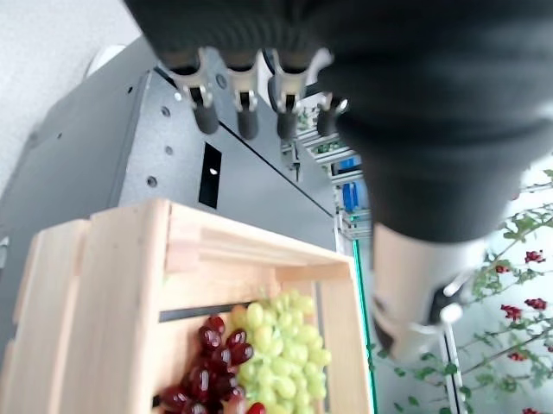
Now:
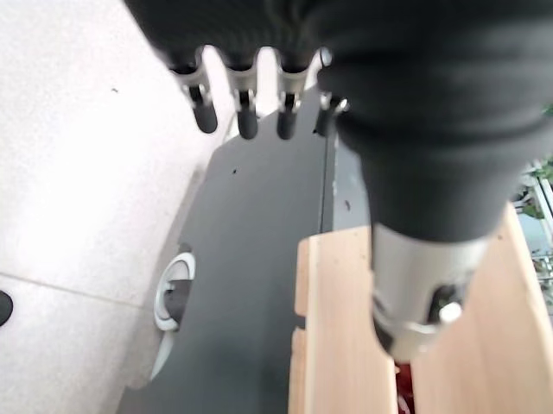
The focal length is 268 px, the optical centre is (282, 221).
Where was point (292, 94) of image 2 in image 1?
moved
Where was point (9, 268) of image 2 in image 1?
out of view
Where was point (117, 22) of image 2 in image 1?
out of view
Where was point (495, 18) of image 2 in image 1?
on the gripper
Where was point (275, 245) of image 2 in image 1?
hidden
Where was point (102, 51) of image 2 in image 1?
out of view
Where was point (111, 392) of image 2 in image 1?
out of view
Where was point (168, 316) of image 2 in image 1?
out of view
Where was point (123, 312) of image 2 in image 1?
out of view
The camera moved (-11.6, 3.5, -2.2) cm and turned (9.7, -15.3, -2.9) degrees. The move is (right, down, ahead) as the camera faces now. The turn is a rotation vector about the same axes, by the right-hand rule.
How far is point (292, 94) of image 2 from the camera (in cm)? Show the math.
Same point in image 1: it moved, so can't triangulate
Depth: about 14.0 cm
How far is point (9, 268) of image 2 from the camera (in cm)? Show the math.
Same point in image 1: out of view, so can't triangulate
Depth: about 38.9 cm
